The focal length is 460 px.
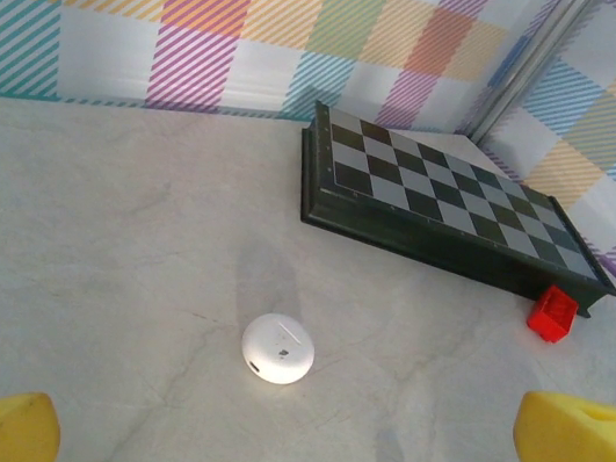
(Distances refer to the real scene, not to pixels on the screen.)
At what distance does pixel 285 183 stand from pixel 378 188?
93 mm

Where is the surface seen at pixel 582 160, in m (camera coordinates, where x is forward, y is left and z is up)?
(0.737, -0.430, 0.110)

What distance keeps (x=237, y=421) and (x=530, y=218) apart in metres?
0.441

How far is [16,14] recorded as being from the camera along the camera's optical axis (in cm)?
37.0

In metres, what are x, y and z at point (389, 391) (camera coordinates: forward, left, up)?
(0.331, -0.059, -0.117)

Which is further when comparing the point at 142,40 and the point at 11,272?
the point at 142,40

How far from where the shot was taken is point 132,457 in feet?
0.745

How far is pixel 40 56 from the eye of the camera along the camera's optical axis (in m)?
0.401

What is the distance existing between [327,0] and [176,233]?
0.328 meters

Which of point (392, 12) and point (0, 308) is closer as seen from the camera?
point (0, 308)

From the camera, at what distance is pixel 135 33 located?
431mm

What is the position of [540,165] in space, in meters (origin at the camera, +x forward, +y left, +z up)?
(0.788, -0.389, 0.110)

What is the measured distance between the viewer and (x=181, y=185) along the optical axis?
0.400m

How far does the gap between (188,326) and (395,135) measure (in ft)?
1.222

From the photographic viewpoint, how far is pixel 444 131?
825 mm

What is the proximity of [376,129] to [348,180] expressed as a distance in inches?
5.64

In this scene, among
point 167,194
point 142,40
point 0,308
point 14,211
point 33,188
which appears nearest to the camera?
point 0,308

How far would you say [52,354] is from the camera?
9.75 inches

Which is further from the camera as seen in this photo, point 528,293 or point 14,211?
point 528,293

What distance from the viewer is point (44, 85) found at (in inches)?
16.52

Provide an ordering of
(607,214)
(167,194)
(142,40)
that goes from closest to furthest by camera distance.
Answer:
(167,194)
(142,40)
(607,214)

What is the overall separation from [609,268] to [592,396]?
0.364 m

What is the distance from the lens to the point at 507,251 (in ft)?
1.547
